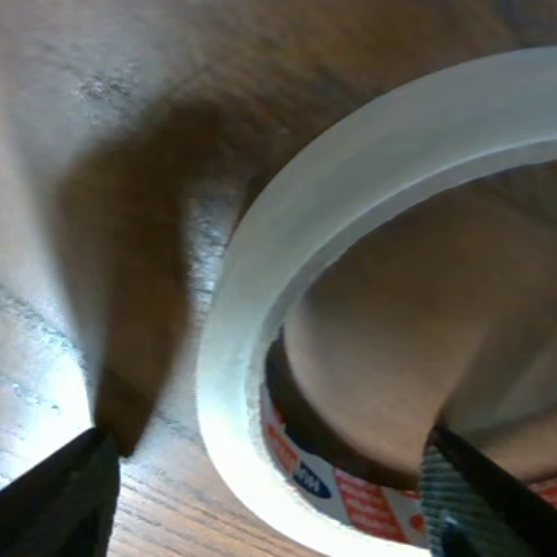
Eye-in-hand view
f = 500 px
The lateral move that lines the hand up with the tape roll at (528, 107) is 2.9 cm to the right.
